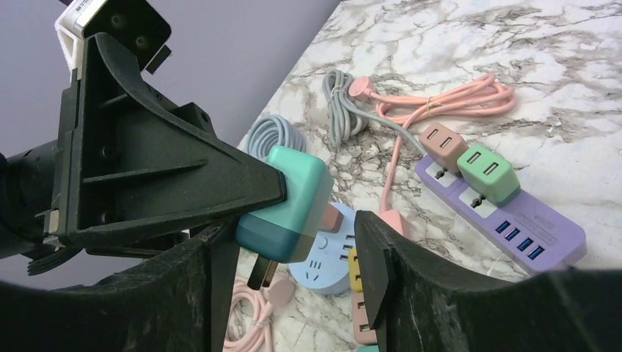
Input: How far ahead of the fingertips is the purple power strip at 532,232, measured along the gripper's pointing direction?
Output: 4.6 cm
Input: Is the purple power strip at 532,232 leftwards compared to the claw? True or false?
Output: false
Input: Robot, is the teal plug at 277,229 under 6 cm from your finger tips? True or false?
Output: true
